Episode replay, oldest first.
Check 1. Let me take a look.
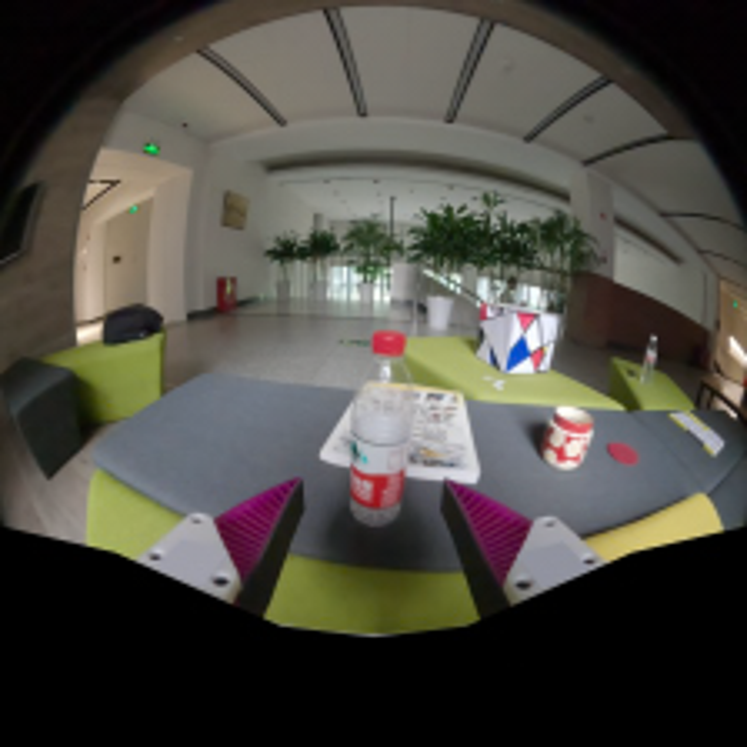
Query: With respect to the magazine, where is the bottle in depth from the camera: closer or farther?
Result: closer
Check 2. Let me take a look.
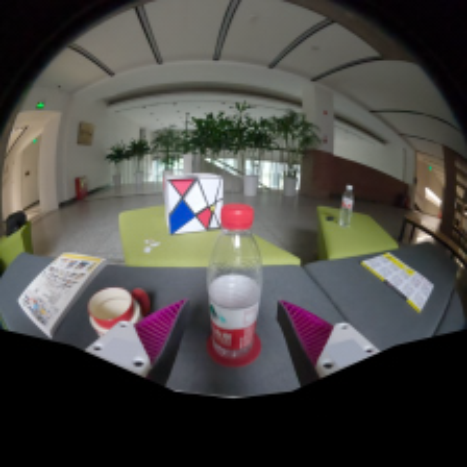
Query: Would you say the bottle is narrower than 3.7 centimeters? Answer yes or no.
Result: no
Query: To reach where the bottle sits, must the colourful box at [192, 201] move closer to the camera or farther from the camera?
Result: closer
